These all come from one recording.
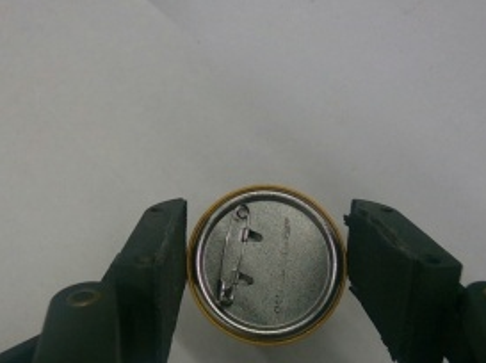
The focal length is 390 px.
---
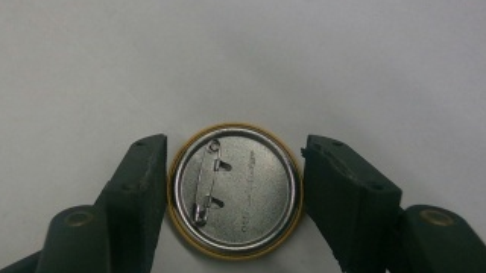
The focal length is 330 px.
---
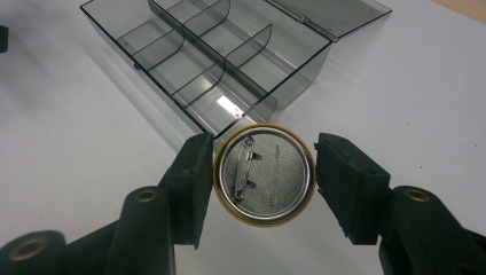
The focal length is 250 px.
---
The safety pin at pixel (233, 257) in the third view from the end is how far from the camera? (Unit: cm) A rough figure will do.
10

